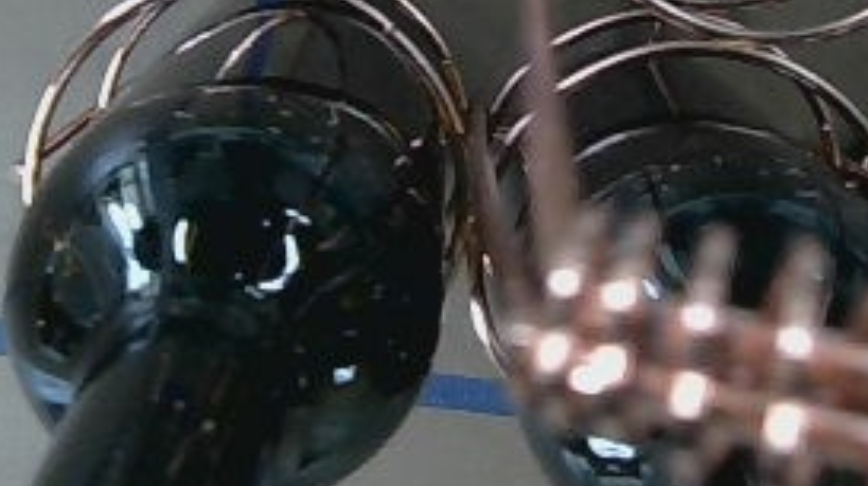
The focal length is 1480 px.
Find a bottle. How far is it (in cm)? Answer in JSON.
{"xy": [230, 246], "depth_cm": 21.9}
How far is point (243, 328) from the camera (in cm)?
20.4
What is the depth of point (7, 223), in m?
0.400
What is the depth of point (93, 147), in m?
0.238
